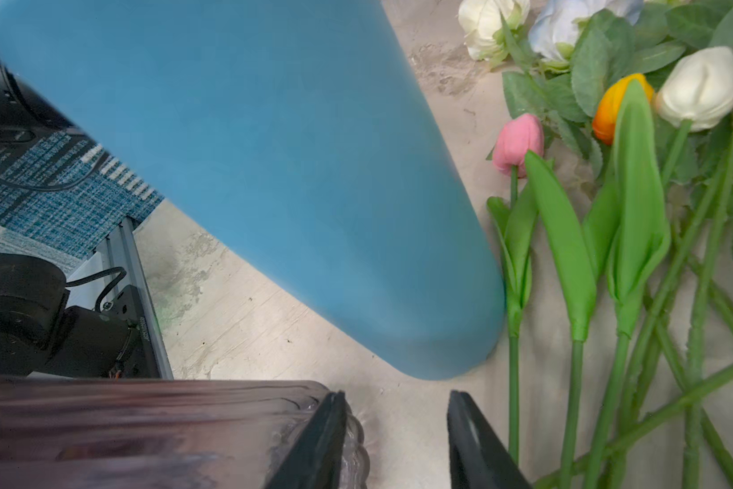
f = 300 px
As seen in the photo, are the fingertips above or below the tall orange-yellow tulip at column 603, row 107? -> Below.
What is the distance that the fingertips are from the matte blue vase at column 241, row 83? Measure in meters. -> 0.092 meters.
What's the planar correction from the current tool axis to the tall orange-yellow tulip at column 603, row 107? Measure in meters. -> Right by 0.139 meters and up by 0.072 meters.
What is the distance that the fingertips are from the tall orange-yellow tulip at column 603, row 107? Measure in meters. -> 0.222 meters.
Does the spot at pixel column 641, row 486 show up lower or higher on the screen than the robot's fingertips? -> Lower.
